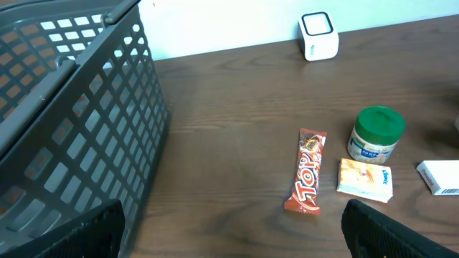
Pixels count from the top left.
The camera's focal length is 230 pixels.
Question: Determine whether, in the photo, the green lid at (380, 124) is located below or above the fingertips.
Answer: Above.

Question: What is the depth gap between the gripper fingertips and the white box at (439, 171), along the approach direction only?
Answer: 9.0 inches.

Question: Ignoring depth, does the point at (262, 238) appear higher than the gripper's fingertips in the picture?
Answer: No.

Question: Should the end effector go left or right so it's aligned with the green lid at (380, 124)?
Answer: Right.

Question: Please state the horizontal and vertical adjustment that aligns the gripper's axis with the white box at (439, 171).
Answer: 13.0 inches right, 5.9 inches down.

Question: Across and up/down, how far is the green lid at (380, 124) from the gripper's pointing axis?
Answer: 9.1 inches right, 3.1 inches down.

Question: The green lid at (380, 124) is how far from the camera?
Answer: 14.1 inches.

